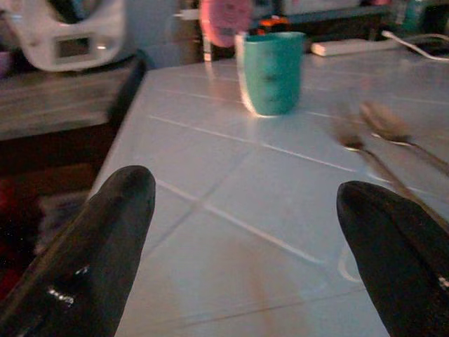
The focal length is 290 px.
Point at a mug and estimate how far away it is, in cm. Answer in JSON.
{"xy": [270, 70], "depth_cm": 32.4}
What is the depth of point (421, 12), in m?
0.69
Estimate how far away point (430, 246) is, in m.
0.06
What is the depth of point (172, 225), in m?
0.21
